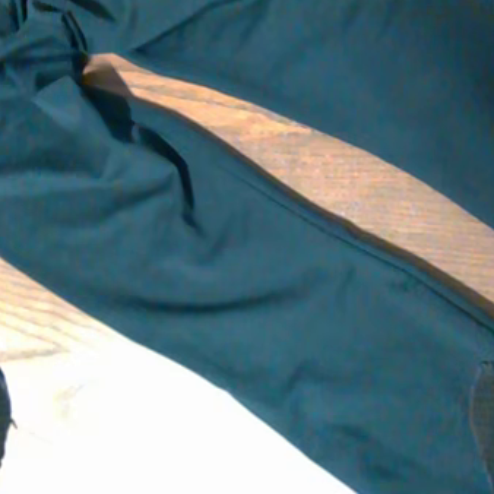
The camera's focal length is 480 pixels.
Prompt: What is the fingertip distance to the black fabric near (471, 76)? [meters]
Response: Around 0.277 m.

